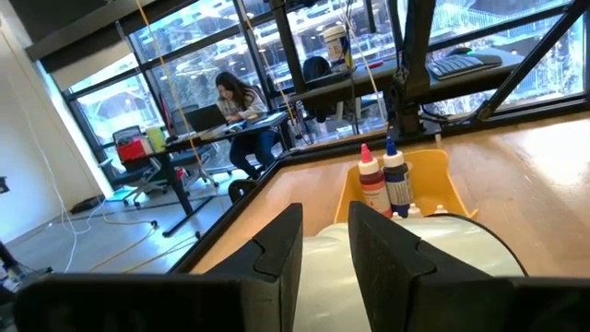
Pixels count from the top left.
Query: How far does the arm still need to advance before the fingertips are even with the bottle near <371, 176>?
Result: 30.9 centimeters
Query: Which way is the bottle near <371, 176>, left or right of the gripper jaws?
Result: right
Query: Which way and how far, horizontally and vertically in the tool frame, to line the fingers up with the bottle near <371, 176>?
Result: right: 9.7 centimeters; down: 10.3 centimeters
